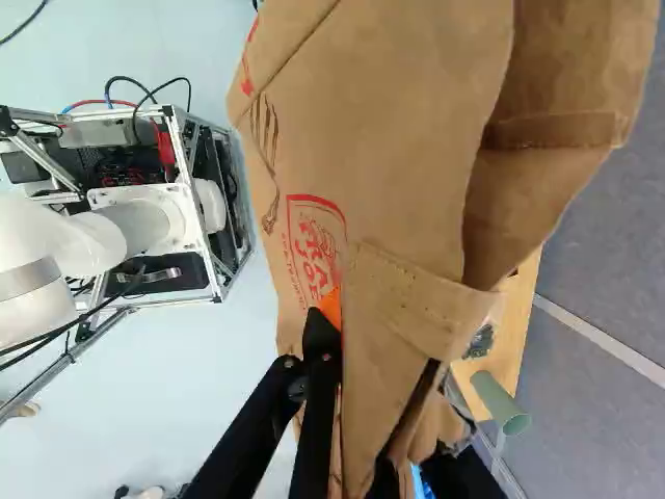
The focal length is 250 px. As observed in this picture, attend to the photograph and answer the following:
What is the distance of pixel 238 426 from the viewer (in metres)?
0.097

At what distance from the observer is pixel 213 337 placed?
146.0 cm

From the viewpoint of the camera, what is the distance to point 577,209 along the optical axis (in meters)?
0.646

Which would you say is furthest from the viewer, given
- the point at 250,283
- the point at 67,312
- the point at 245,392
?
the point at 245,392

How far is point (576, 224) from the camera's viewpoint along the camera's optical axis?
0.648 m

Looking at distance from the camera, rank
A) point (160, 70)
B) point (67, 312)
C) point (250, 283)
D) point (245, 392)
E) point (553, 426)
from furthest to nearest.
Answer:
point (245, 392), point (250, 283), point (160, 70), point (553, 426), point (67, 312)

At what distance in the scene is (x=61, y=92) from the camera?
96.7 cm

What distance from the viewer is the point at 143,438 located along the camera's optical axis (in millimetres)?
1647

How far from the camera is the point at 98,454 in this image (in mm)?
1642

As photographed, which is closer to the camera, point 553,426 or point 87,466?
point 553,426

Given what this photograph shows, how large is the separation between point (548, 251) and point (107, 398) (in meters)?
2.352

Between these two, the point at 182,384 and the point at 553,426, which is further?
the point at 182,384

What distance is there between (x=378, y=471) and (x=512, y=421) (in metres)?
0.917

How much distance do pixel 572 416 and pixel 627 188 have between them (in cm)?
70.1

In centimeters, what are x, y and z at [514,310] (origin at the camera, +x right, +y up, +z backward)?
(52.7, -15.4, -75.5)

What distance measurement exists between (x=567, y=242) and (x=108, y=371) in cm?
224.2

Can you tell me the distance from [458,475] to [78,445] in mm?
2630

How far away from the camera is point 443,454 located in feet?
0.288

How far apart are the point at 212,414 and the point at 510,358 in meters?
1.791

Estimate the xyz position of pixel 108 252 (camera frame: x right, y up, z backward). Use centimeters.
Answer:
(-43.9, 1.5, -46.5)

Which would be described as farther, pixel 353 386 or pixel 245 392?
pixel 245 392

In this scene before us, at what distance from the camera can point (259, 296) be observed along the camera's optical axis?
1402 millimetres

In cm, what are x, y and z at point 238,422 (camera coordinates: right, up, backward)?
(-4.1, -6.5, -9.8)
